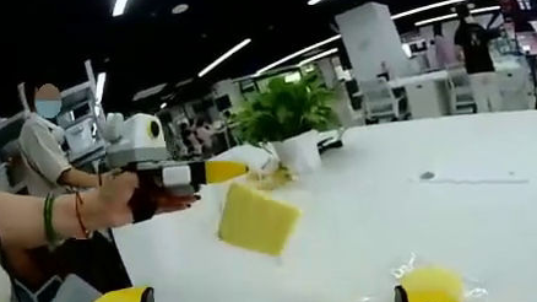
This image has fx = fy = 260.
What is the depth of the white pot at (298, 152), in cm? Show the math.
Real span: about 12.5 cm
Opposite edges: (281, 161), (316, 149)
Span in the image = sqrt((316 - 281)^2 + (161 - 149)^2) = 37 px
Depth = focal length * real span / span in the image = 260 * 12.5 / 37 = 87.8 cm
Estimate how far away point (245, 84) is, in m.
5.376
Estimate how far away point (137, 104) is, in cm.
514.1
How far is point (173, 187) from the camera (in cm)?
29.6
